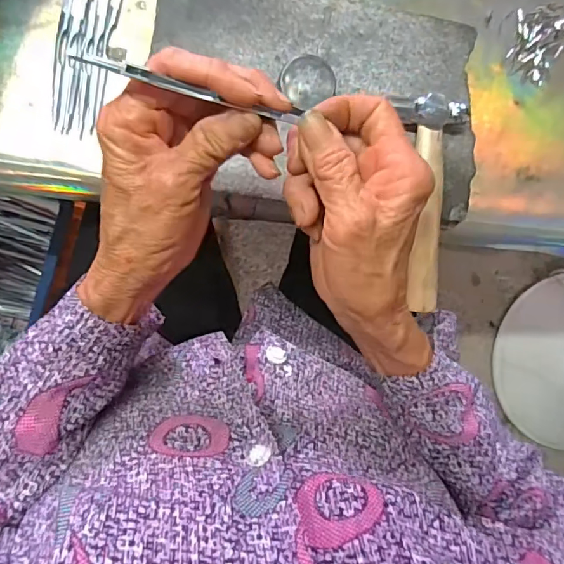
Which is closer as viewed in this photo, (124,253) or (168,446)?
(124,253)

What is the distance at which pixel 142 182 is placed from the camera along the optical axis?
209 millimetres

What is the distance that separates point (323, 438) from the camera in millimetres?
276

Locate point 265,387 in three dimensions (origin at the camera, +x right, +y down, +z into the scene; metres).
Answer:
(-0.011, 0.065, 0.306)

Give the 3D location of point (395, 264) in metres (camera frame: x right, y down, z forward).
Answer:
(0.054, -0.009, 0.227)

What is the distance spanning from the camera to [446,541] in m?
0.23

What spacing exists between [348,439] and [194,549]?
10.8 cm

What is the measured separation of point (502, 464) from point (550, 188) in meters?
0.26

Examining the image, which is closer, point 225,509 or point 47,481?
point 225,509

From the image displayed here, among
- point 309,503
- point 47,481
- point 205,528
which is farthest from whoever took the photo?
point 47,481

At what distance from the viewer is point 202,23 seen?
0.31 meters

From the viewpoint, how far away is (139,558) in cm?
19.3

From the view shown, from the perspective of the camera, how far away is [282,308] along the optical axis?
42.5cm

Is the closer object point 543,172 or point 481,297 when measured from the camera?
point 543,172

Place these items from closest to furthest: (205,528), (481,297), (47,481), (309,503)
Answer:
(205,528) → (309,503) → (47,481) → (481,297)

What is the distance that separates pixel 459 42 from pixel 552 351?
88.2cm

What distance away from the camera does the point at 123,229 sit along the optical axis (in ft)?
0.72

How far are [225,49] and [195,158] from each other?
0.487 feet

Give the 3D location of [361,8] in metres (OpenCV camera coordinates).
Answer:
(0.057, -0.199, 0.331)

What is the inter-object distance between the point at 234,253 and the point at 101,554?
355 millimetres

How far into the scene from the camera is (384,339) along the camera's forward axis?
0.811 ft

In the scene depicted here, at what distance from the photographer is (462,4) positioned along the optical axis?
1.321ft
